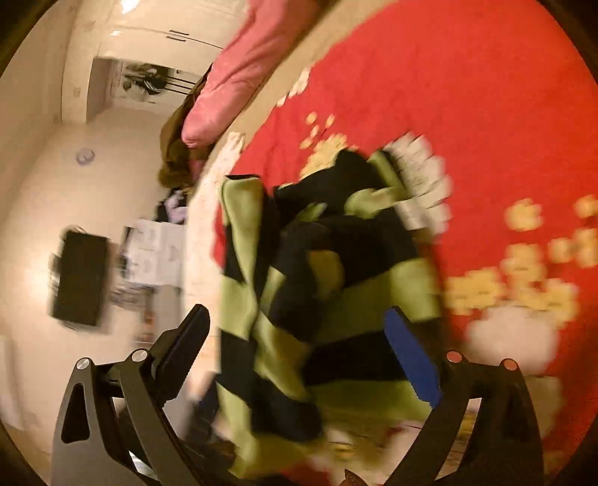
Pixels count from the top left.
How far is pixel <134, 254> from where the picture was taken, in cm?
141.6 centimeters
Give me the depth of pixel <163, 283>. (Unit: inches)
58.0 inches
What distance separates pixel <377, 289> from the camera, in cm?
15.4 centimeters
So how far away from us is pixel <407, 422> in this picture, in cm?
12.1 centimeters
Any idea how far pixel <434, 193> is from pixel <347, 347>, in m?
0.139 meters
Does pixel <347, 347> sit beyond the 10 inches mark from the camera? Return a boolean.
False
